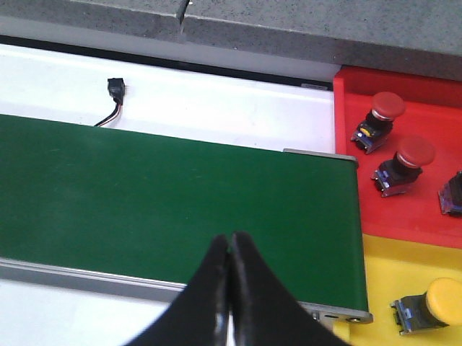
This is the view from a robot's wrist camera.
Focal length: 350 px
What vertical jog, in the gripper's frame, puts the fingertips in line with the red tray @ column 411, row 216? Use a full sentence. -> The up/down offset of the red tray @ column 411, row 216 from the tool axis, in the gripper frame, is 12.8 cm down.
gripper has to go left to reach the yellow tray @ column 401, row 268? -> No.
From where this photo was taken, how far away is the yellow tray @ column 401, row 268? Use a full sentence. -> The camera sees the yellow tray @ column 401, row 268 at a depth of 37.4 cm.
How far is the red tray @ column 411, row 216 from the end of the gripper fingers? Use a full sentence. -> From the end effector fingertips to the red tray @ column 411, row 216 it is 35.9 cm.
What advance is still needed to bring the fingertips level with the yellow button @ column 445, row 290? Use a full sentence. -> To be level with the yellow button @ column 445, row 290, the gripper must still advance 14.0 cm.
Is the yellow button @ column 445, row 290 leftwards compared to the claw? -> No.
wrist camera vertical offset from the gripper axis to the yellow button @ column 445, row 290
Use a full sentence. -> For the arm to point straight at the yellow button @ column 445, row 290, its up/down shift in the gripper's own frame is 12.6 cm down.
